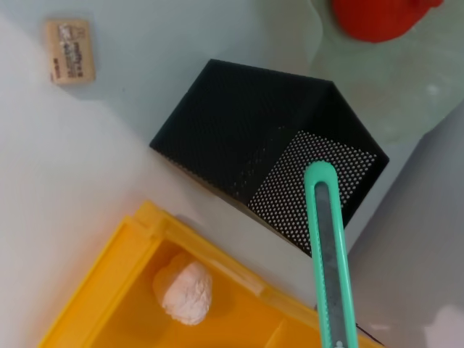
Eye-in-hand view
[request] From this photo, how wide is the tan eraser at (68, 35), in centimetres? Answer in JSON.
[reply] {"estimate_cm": 2.1}
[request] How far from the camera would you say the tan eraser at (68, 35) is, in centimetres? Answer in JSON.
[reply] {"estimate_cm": 22.7}
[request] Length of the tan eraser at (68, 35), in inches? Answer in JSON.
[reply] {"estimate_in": 1.2}
